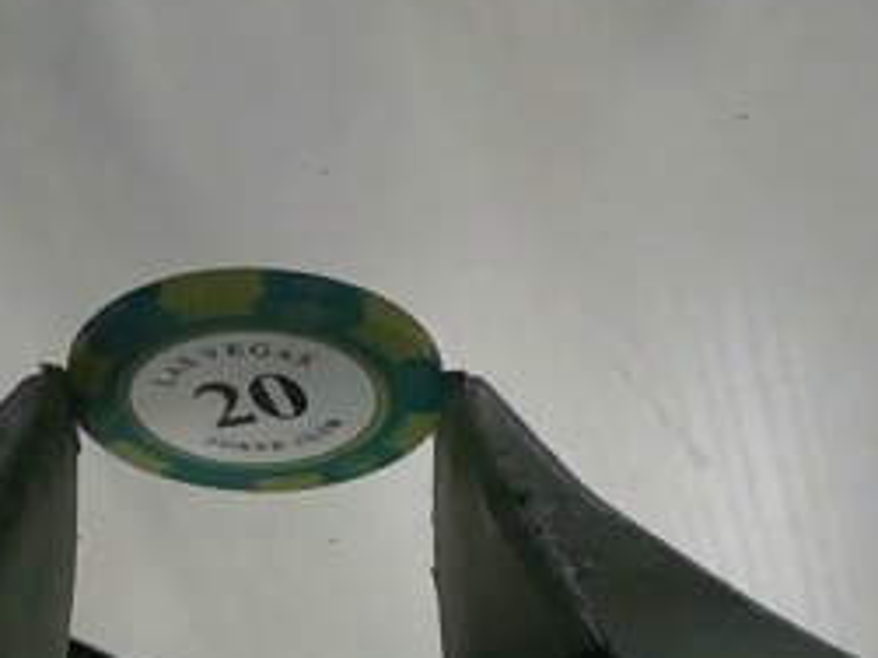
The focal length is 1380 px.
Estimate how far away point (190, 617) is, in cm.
41.7
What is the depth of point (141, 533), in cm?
40.2
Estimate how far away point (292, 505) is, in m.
0.338
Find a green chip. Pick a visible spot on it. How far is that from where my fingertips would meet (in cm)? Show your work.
Where the fingertips would meet: at (266, 401), depth ~ 14.9 cm
Green chip: at (257, 379), depth ~ 13.9 cm
Forward = object depth - fingertip depth = 13.9 - 14.9 = -1.0 cm
Right of the fingertips ~ -0.1 cm
Down from the fingertips ~ -0.3 cm
Distance = sqrt(forward**2 + right**2 + down**2) = sqrt((-1.0)**2 + (-0.1)**2 + (-0.3)**2) = 1.0 cm
